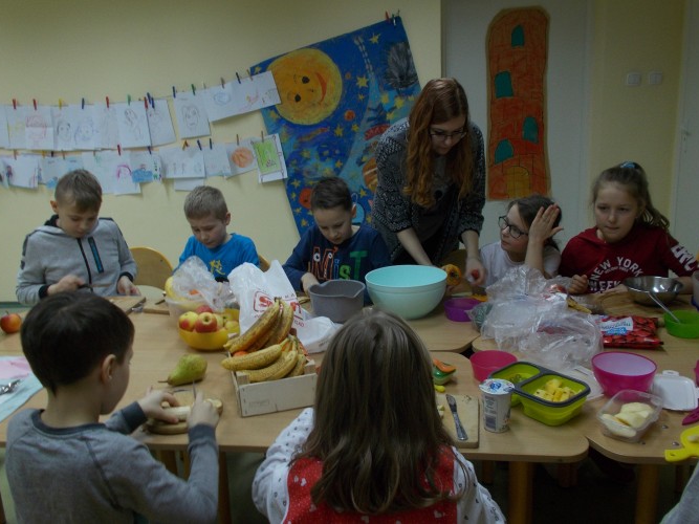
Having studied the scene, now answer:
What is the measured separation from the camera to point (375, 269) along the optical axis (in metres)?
2.12

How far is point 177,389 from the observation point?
1.48 meters

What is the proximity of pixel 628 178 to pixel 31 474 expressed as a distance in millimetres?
2034

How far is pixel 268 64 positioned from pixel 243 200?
0.92 metres

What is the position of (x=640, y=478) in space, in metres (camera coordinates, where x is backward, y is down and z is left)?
(-1.29, 0.49, -0.66)

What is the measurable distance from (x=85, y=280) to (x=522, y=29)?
3016mm

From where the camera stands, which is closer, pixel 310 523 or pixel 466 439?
pixel 310 523

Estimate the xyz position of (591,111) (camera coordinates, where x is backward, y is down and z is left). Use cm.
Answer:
(-372, -98, -157)

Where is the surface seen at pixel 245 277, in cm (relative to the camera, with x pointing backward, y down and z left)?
(-182, 5, 33)

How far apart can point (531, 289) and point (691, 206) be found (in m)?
2.20

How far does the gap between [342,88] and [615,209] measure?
80.9 inches

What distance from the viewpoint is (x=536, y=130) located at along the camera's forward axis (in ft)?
12.6

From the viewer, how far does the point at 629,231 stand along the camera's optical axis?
7.17 feet

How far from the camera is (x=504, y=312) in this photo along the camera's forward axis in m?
1.75

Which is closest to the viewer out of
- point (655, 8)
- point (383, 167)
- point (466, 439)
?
point (466, 439)

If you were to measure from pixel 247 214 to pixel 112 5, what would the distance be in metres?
1.62

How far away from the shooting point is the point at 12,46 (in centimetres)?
388

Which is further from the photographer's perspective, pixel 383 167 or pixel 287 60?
pixel 287 60

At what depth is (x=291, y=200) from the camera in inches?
154

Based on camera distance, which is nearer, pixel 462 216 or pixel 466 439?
pixel 466 439

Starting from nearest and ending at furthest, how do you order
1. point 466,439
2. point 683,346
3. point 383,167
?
point 466,439
point 683,346
point 383,167

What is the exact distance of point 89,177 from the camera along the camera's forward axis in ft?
7.48

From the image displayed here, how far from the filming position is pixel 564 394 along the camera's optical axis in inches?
51.1
